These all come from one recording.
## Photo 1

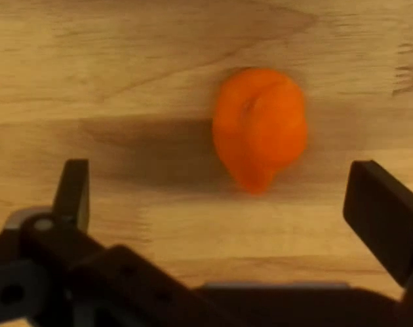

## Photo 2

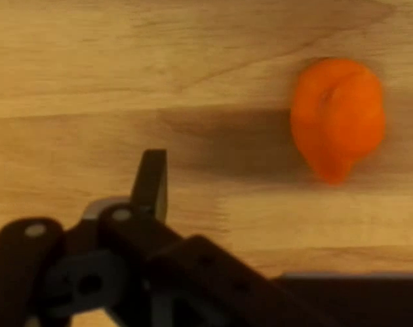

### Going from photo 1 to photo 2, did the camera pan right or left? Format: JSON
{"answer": "left"}

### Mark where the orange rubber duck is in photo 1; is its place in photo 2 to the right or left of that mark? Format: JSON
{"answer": "right"}

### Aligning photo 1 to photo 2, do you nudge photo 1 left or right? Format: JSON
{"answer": "right"}

